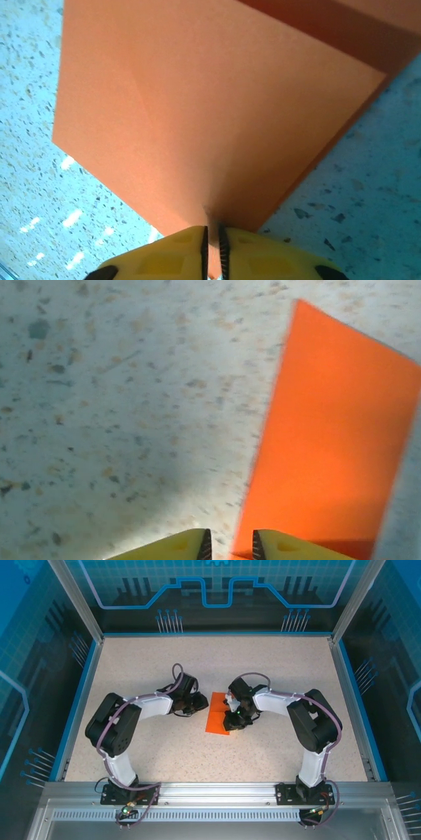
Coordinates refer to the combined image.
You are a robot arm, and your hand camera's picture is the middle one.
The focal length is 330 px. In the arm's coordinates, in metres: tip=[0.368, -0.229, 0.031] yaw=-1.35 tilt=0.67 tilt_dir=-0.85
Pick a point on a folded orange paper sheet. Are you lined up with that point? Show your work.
Folded orange paper sheet: pixel (337, 433)
Going straight down, the gripper lands at: (196, 518)
Gap right in the image ≈ 0.068 m
Gap up in the image ≈ 0.022 m
Image right, in the arm's axes = (cos(yaw), sin(yaw)) = (cos(-1.35), sin(-1.35)) = (0.219, -0.976)
Image up, in the arm's axes = (-sin(yaw), cos(yaw)) = (0.976, 0.219)
Move = gap right · image right + gap up · image up = 0.068 · (0.219, -0.976) + 0.022 · (0.976, 0.219) = (0.036, -0.062) m
Target = tip + move = (0.368, -0.229) + (0.036, -0.062) = (0.404, -0.291) m
Length of the move = √(0.036² + (-0.062)²) = 0.072 m
Lined up (within 0.02 m)? 0.072 ≥ 0.02, so no
